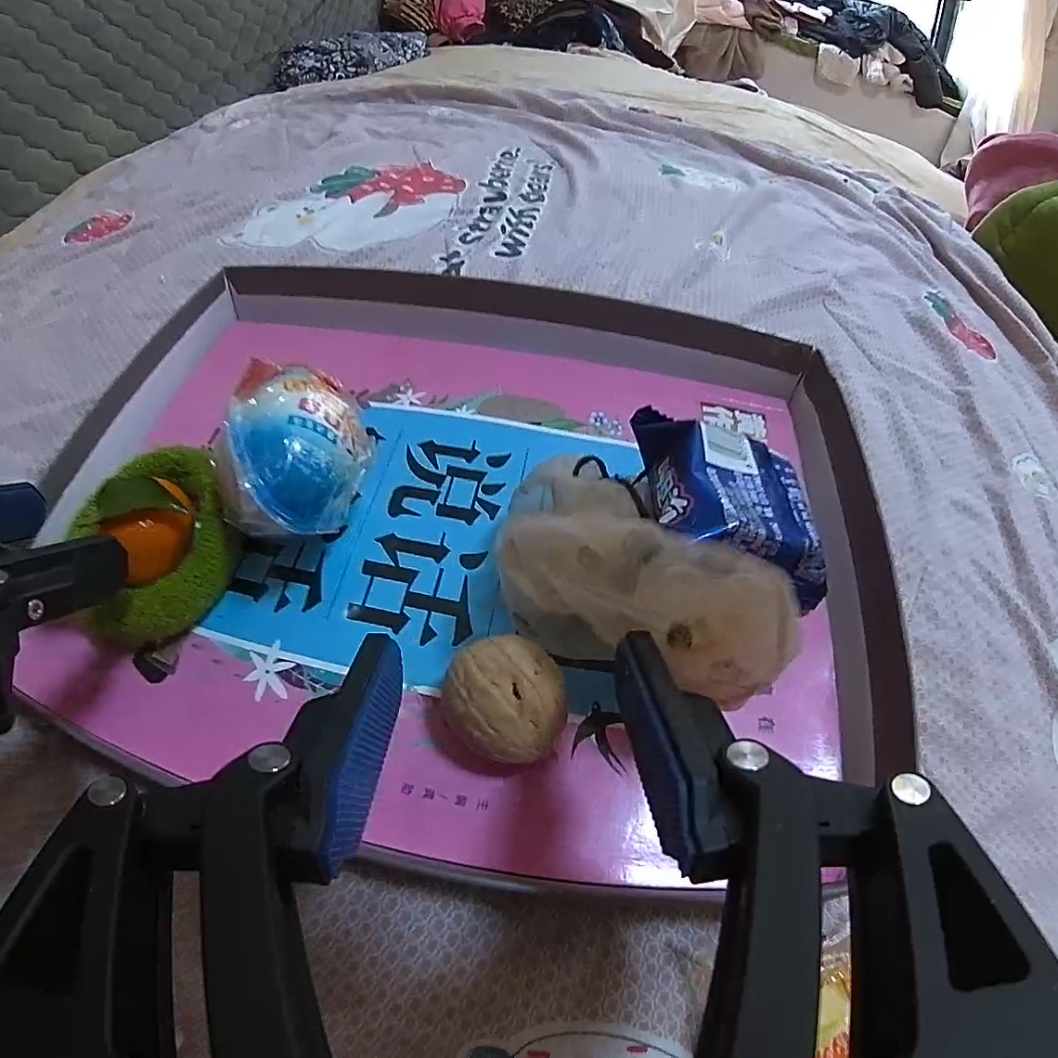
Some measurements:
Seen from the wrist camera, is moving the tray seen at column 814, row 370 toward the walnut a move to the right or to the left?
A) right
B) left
B) left
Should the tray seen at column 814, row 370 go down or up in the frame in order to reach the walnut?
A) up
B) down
B) down
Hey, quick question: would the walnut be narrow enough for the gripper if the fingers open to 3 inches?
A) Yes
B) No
A) Yes
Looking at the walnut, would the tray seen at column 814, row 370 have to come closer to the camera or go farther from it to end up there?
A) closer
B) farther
A) closer
